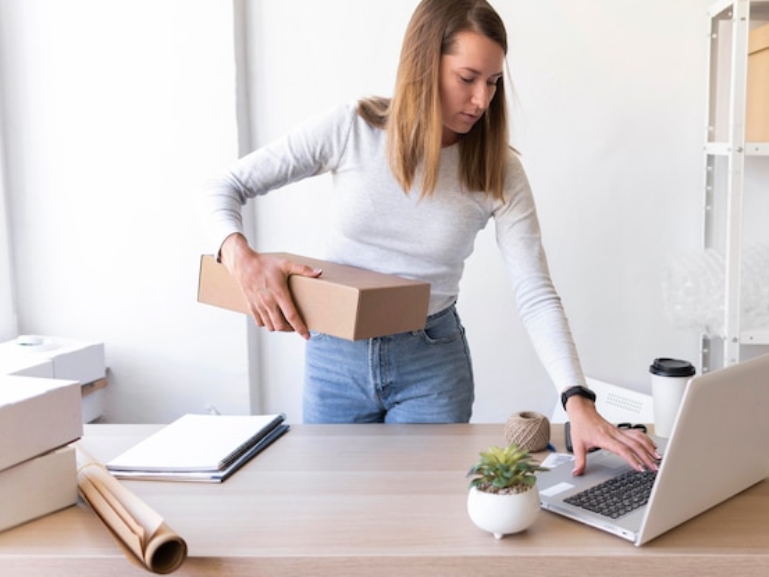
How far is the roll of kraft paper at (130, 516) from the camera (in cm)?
114.4
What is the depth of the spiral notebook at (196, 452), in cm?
149.2
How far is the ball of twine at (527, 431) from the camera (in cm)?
149.7
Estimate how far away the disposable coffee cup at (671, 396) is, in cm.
149.2
